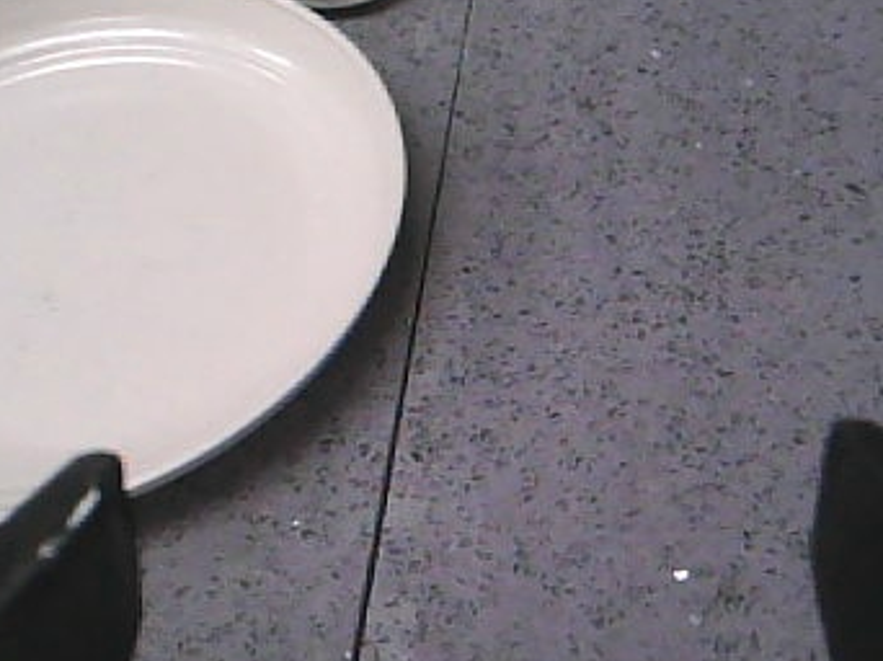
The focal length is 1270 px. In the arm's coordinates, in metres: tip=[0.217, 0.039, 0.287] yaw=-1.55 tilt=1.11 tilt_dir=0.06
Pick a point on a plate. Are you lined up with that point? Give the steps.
Plate: at (78, 213)
Where the gripper would land if it went straight down: below the picture
Gap right in the picture ≈ -0.138 m
Gap up in the picture ≈ 0.198 m
Picture right, in the arm's axes = (cos(yaw), sin(yaw)) = (cos(-1.55), sin(-1.55)) = (0.021, -1.000)
Picture up, in the arm's axes = (-sin(yaw), cos(yaw)) = (1.000, 0.021)
Move = gap right × picture right + gap up × picture up = -0.138 × (0.021, -1.000) + 0.198 × (1.000, 0.021) = (0.195, 0.142) m
New position = tip + move = (0.217, 0.039) + (0.195, 0.142) = (0.412, 0.181) m
Distance to move = √(0.195² + 0.142²) = 0.241 m
Lined up (within 0.02 m)? 0.241 ≥ 0.02, so no
